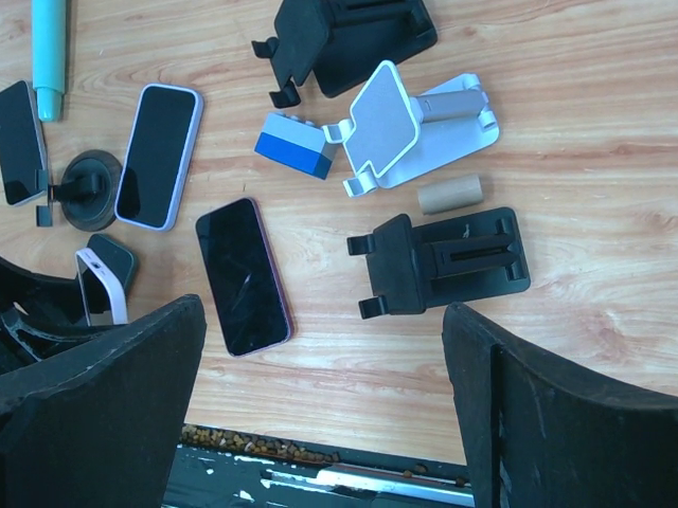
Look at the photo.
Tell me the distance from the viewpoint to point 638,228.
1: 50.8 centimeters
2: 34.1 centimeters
2
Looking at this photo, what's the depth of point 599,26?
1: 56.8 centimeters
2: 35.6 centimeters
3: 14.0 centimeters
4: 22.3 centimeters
2
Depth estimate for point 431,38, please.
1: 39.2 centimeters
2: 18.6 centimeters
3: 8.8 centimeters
1
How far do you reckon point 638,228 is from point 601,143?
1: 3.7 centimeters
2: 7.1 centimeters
2
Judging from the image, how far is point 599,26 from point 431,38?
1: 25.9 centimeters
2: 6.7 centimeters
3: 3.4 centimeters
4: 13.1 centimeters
4
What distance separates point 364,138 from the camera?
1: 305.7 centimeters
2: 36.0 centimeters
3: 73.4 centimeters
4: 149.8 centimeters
2
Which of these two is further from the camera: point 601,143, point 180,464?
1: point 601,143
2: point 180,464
2
